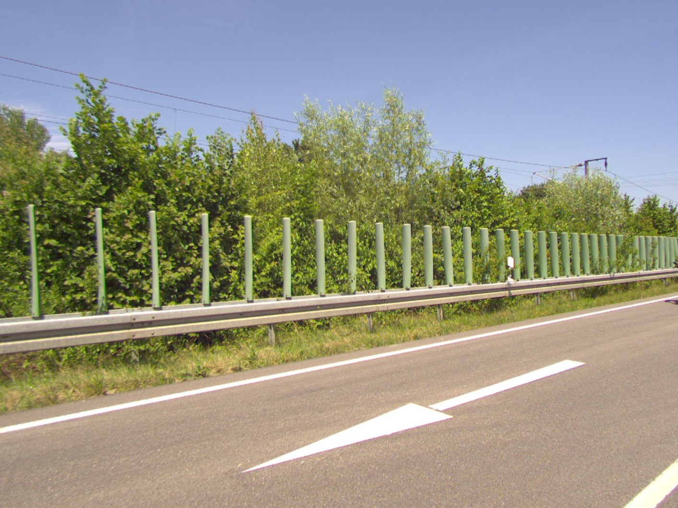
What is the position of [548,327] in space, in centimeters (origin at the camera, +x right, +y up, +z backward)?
(390, -132, -883)

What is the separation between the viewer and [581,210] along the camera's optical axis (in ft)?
71.2

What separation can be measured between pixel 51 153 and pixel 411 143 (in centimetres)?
867

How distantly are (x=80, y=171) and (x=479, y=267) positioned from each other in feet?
26.6

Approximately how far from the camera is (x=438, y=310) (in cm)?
983

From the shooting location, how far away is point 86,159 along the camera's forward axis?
8.15m

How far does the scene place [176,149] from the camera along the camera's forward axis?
8827 millimetres

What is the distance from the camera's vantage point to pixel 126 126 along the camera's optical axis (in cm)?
907

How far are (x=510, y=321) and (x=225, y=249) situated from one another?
6.00 m

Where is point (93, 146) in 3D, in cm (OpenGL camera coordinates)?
(-427, 180, -831)

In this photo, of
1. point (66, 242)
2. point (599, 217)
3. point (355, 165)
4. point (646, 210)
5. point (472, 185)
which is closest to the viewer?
point (66, 242)

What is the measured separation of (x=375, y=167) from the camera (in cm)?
1269

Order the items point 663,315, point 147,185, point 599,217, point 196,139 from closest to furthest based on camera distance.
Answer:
1. point 147,185
2. point 196,139
3. point 663,315
4. point 599,217

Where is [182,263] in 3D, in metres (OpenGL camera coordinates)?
(-2.74, -0.17, -8.38)

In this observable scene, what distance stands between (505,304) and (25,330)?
32.4 ft

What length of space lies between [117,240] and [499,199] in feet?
34.5

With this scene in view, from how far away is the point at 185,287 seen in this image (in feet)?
27.5

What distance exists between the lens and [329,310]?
748 centimetres

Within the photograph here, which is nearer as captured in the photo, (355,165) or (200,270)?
(200,270)

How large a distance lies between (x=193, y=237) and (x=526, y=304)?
8.26 metres

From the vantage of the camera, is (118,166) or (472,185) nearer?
(118,166)

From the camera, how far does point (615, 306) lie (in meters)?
12.1

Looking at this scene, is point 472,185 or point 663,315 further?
point 472,185
